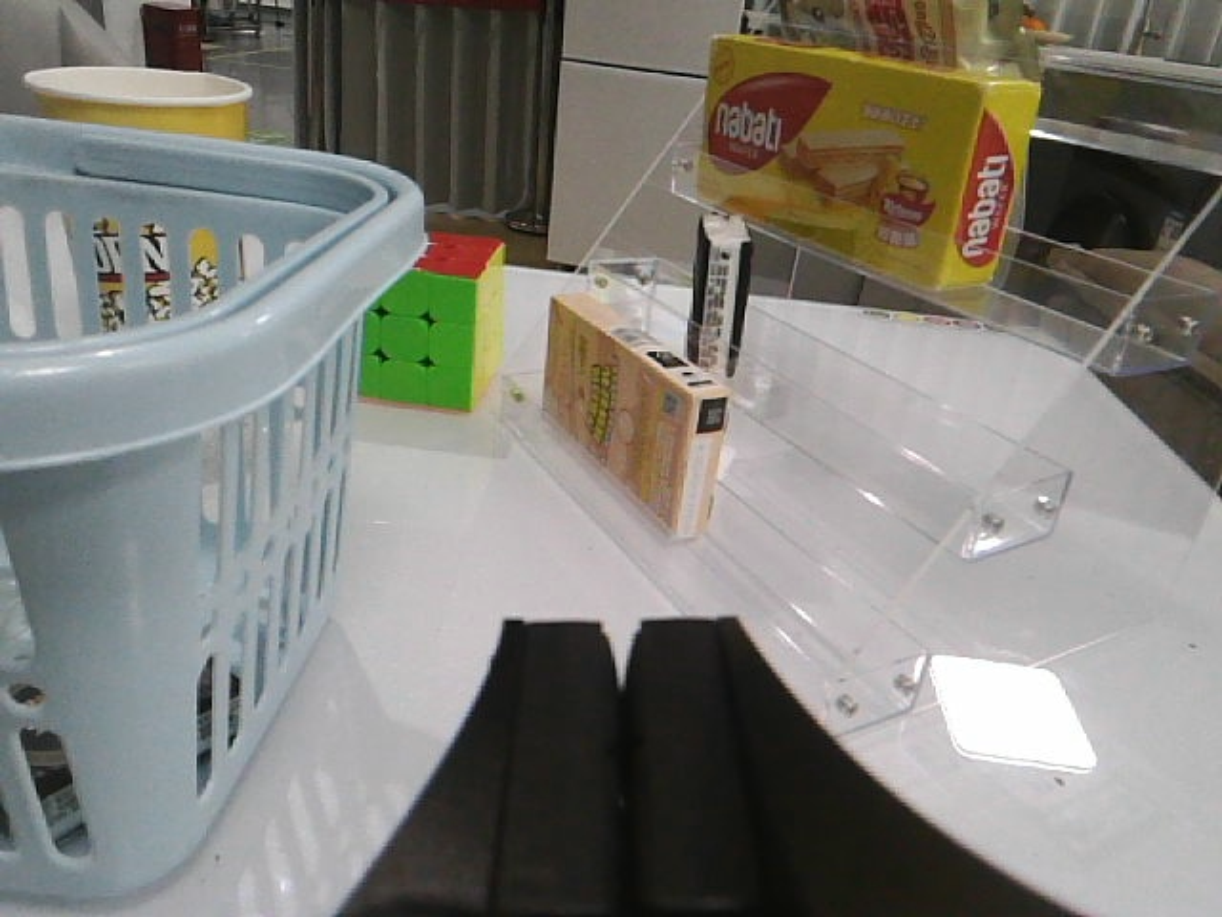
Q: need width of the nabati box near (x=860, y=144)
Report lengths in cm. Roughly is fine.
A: 9 centimetres
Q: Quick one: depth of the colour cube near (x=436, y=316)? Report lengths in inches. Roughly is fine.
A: 22 inches
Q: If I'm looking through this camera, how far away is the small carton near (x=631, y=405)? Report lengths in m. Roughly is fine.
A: 0.50 metres
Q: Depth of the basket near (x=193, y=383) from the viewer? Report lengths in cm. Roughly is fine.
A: 19 centimetres
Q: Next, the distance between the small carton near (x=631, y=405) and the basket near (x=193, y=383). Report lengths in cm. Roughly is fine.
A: 32 centimetres
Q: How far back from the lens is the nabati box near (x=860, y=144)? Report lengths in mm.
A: 454 millimetres
